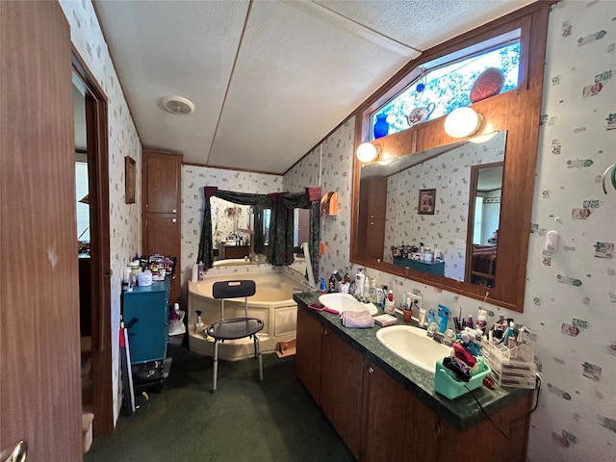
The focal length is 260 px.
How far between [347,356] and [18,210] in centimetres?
153

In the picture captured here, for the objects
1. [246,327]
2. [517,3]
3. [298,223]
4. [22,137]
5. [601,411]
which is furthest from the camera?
[298,223]

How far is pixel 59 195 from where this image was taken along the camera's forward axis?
689mm

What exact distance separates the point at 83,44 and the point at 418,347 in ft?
7.33

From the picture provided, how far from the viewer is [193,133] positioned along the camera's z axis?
256cm

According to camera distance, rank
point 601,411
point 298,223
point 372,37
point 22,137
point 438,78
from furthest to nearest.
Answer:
point 298,223 → point 438,78 → point 372,37 → point 601,411 → point 22,137

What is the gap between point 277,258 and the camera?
11.3 ft

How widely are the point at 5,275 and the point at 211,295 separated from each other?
253cm

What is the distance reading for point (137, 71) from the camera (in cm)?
172

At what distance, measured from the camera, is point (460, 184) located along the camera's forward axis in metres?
1.55

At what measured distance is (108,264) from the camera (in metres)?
1.57

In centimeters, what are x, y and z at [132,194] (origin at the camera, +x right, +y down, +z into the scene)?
(-150, -31, 225)

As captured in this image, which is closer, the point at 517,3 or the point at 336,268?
the point at 517,3

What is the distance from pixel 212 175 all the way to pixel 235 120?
4.06 ft

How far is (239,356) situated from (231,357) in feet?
0.23

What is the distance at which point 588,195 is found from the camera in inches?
41.4

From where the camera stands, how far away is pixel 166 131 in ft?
8.25

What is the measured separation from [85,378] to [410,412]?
2.32 metres

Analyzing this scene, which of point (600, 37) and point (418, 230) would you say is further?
point (418, 230)

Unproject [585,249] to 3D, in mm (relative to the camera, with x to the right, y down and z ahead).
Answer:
(1112, 75, 1056)

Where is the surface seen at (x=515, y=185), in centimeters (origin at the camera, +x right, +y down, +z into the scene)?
(100, -22, 127)

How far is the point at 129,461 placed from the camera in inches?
58.9

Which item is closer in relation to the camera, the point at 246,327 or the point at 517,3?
the point at 517,3
